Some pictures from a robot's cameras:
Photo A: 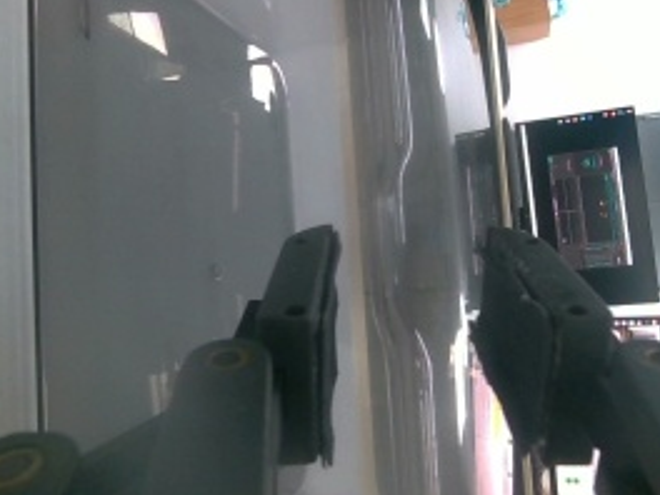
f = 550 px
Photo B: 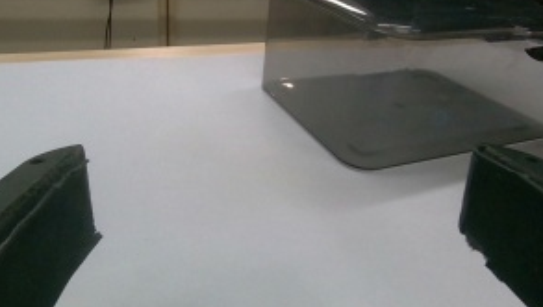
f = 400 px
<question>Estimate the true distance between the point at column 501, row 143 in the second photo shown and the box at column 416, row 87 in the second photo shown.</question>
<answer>5.0 inches.</answer>
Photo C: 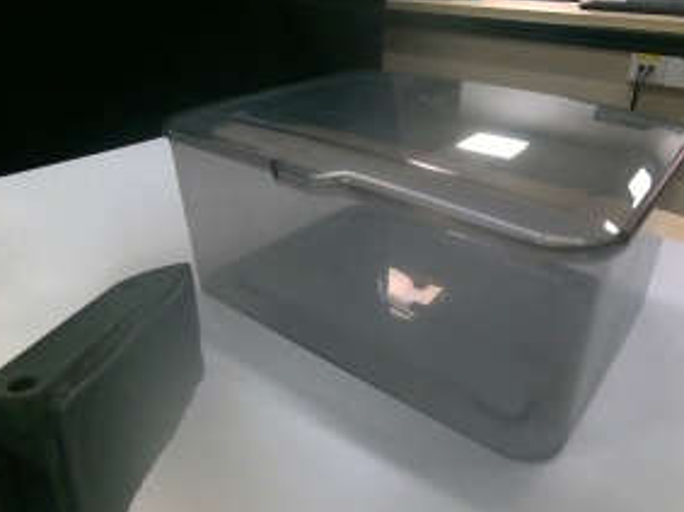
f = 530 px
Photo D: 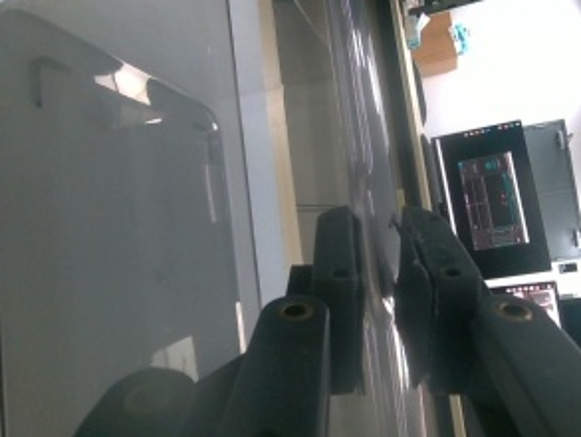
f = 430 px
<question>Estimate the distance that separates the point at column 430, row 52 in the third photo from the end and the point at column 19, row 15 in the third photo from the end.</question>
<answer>55.0 inches.</answer>
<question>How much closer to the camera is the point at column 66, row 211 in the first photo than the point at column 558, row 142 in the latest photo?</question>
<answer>132.4 inches.</answer>
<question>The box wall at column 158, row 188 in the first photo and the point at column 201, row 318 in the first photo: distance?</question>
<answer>2.0 inches.</answer>
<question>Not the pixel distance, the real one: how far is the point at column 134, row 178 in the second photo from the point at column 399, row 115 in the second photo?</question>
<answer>6.8 inches.</answer>
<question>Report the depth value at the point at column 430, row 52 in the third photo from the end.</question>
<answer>9.7 inches.</answer>
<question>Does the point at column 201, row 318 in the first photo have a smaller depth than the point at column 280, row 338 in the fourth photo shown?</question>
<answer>No.</answer>
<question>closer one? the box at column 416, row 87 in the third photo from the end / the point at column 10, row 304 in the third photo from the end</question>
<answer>The point at column 10, row 304 in the third photo from the end.</answer>
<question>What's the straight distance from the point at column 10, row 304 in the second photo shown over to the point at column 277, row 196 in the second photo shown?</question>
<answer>7.6 inches.</answer>
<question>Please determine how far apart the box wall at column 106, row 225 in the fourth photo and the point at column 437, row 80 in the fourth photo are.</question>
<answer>162.7 inches.</answer>
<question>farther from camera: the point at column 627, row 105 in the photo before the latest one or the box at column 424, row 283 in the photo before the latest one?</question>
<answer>The point at column 627, row 105 in the photo before the latest one.</answer>
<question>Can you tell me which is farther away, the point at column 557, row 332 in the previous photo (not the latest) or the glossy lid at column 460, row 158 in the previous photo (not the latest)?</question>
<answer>The glossy lid at column 460, row 158 in the previous photo (not the latest).</answer>
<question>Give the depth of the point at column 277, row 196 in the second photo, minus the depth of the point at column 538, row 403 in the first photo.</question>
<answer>6.8 inches.</answer>
